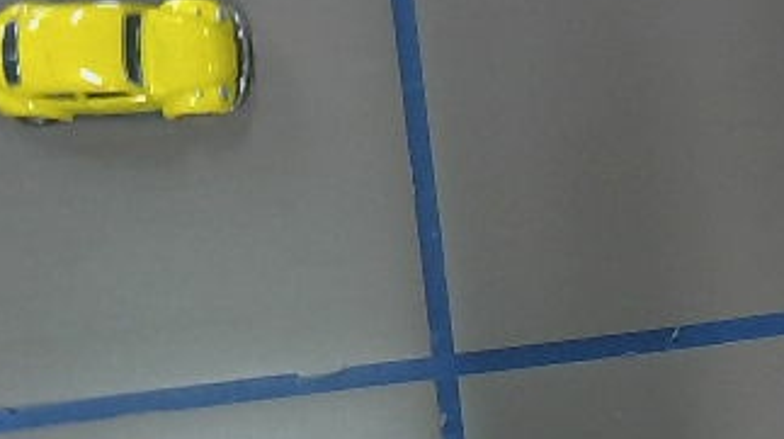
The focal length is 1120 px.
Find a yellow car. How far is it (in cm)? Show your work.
Pixel: (52, 61)
Edge pixels: (108, 1), (112, 112)
Size in pixels = √((112 - 108)² + (112 - 1)²) = 111 px
Physical size ≈ 4.2 cm
Distance from the camera = focal length · physical size / size in pixels = 1120 · 4.2 / 111 = 42.4 cm
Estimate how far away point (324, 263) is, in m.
0.460
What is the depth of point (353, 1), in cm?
45.6
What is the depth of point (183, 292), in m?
0.462
